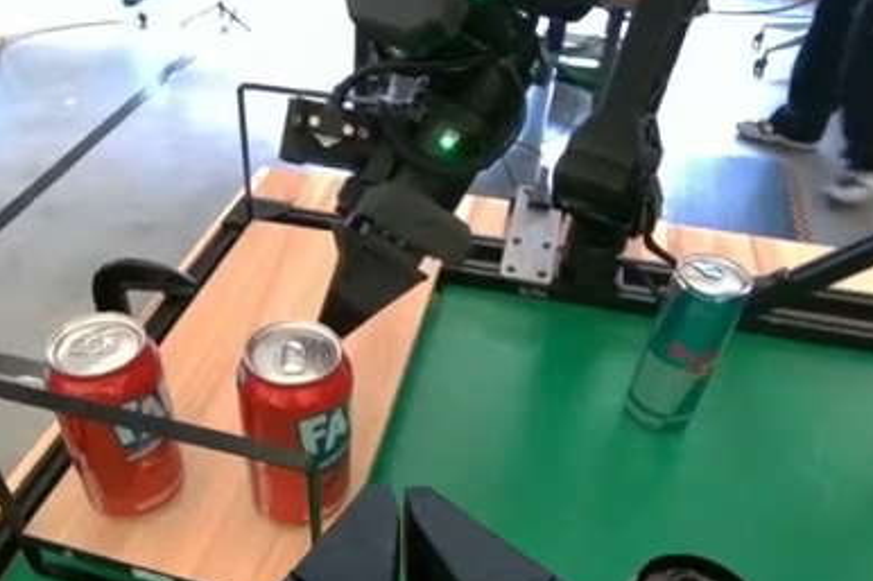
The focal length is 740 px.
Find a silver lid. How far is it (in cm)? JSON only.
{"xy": [295, 349], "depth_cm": 40.8}
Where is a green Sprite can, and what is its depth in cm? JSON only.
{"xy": [709, 295], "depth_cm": 51.2}
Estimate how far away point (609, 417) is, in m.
0.619
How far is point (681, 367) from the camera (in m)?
0.554
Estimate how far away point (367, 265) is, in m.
0.426
